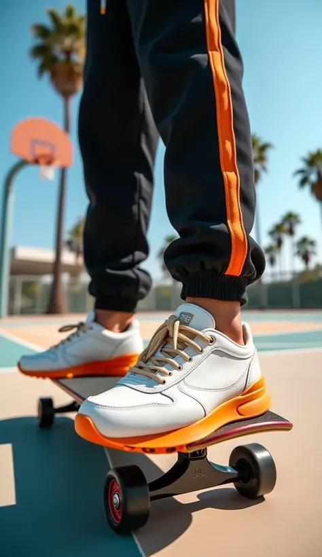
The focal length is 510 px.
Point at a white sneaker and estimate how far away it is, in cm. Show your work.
Pixel: (179, 388)
Opposite edges: (81, 435), (256, 351)
Size in pixels = sqrt((256 - 81)**2 + (435 - 351)**2) = 194 px
True size ~ 28.5 cm
Depth = focal length * true size / size in pixels = 510 * 28.5 / 194 = 74.9 cm
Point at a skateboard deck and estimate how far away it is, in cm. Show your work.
Pixel: (216, 437)
Opposite edges: (53, 380), (289, 429)
Size in pixels = sqrt((289 - 53)**2 + (429 - 380)**2) = 241 px
True size ~ 35.8 cm
Depth = focal length * true size / size in pixels = 510 * 35.8 / 241 = 75.8 cm
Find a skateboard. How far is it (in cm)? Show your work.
Pixel: (187, 466)
Opposite edges: (40, 425), (274, 474)
Size in pixels = sqrt((274 - 40)**2 + (474 - 425)**2) = 239 px
True size ~ 35.3 cm
Depth = focal length * true size / size in pixels = 510 * 35.3 / 239 = 75.3 cm
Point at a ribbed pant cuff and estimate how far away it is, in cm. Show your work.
Pixel: (215, 286)
Opposite edges: (182, 282), (245, 290)
Size in pixels = sqrt((245 - 182)**2 + (290 - 282)**2) = 64 px
True size ~ 10.1 cm
Depth = focal length * true size / size in pixels = 510 * 10.1 / 64 = 80.5 cm
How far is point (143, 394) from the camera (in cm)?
71.6
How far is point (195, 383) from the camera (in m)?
0.74
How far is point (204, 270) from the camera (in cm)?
80.0
